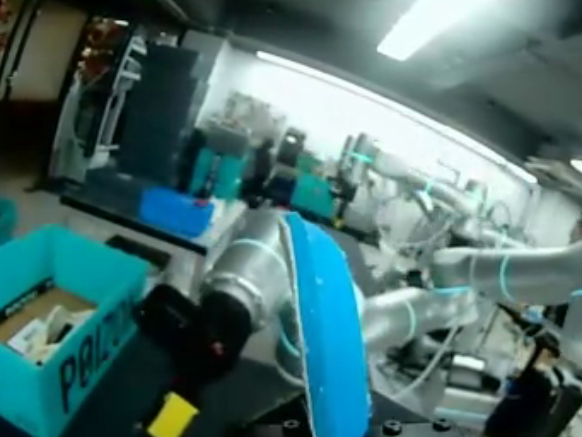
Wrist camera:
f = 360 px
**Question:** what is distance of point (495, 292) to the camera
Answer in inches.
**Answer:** Approx. 20 inches

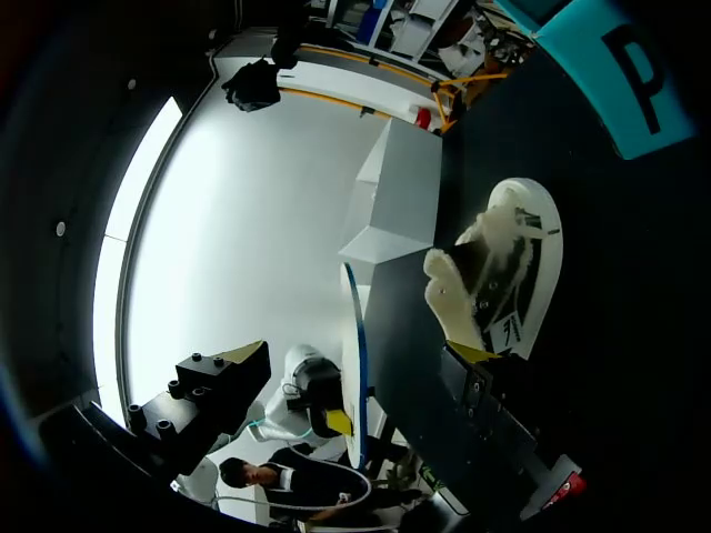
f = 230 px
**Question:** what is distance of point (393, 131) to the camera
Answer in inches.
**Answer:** Approx. 19 inches

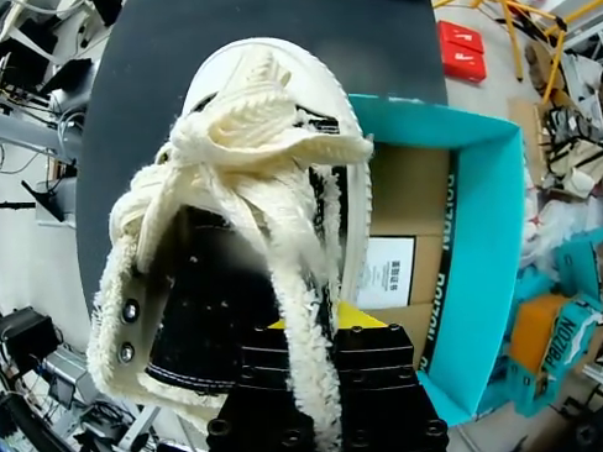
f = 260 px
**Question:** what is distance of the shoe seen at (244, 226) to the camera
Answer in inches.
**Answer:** Approx. 3 inches

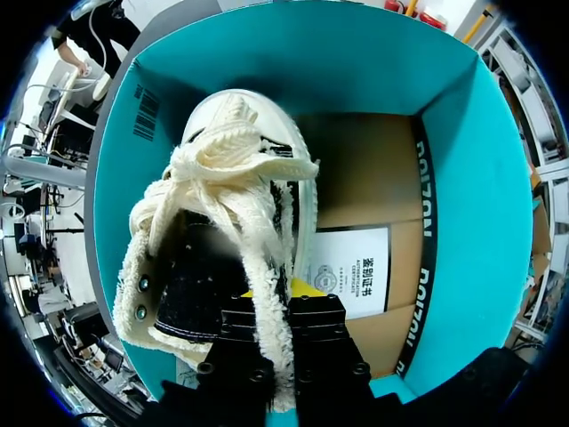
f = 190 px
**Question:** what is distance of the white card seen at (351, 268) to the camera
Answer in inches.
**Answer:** Approx. 8 inches

